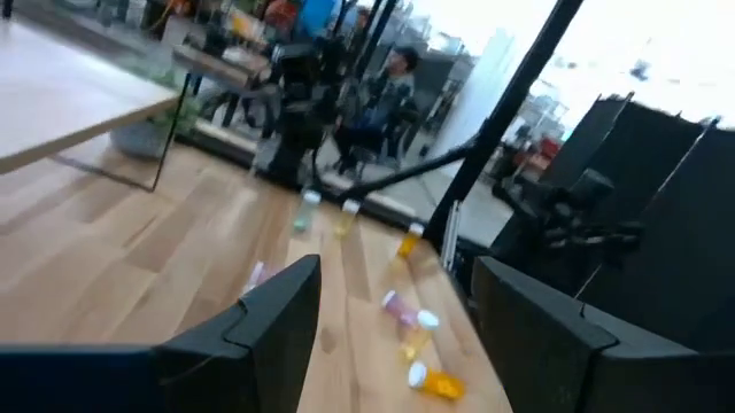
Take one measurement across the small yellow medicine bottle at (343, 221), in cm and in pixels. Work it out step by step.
True size ~ 6.9 cm
Edge pixels: (338, 235), (353, 201)
Size in pixels = sqrt((353 - 338)**2 + (235 - 201)**2) = 37 px
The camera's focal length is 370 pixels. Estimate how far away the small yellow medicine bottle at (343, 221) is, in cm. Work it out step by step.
Distance from the camera = focal length * true size / size in pixels = 370 * 6.9 / 37 = 69.0 cm
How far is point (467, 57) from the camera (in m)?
3.919
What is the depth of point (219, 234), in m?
0.509
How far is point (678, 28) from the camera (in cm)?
324.7
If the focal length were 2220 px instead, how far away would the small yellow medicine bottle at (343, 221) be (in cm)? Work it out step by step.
Distance from the camera = focal length * true size / size in pixels = 2220 * 6.9 / 37 = 414.0 cm
